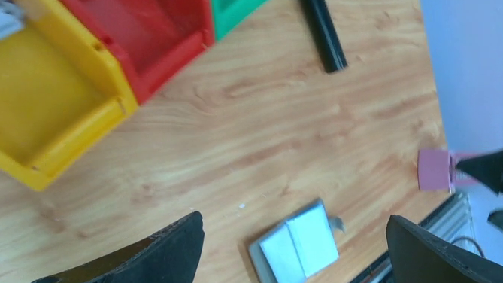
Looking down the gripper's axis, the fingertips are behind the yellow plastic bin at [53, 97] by 18cm.
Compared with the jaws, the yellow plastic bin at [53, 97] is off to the left.
